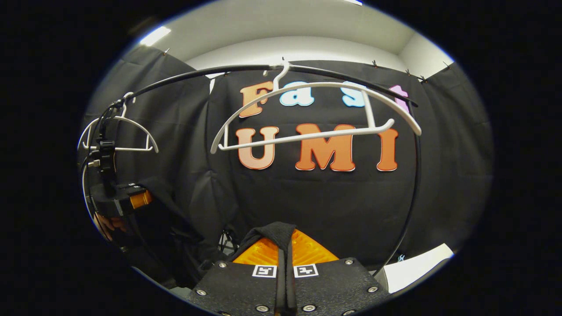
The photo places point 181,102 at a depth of 827 mm.
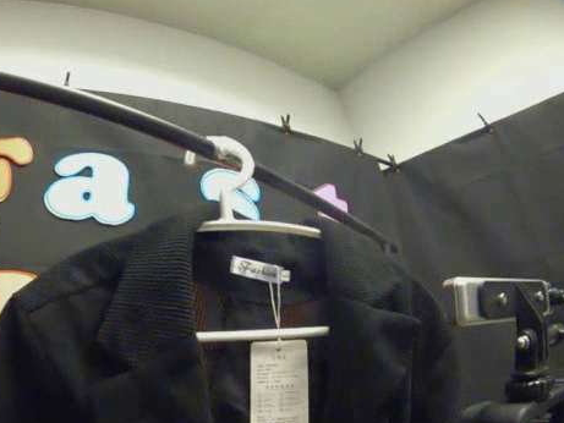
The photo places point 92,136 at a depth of 1074 mm.
